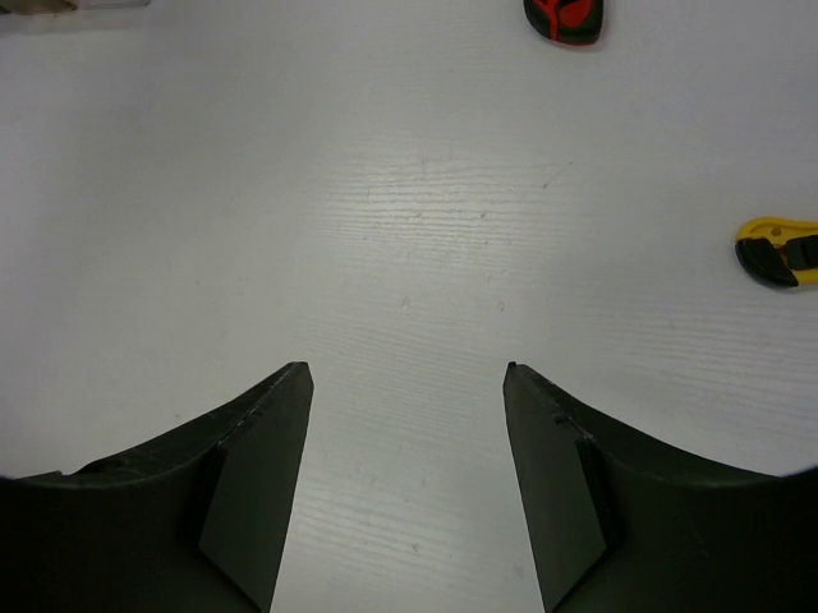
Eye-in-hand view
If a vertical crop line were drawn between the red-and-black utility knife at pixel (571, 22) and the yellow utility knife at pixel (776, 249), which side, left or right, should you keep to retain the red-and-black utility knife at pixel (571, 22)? left
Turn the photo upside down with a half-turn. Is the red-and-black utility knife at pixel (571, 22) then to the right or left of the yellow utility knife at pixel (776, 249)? right
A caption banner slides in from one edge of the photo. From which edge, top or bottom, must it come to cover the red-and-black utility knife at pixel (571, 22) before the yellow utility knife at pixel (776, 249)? top
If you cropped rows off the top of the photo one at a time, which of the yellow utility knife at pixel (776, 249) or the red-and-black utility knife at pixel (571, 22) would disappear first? the red-and-black utility knife
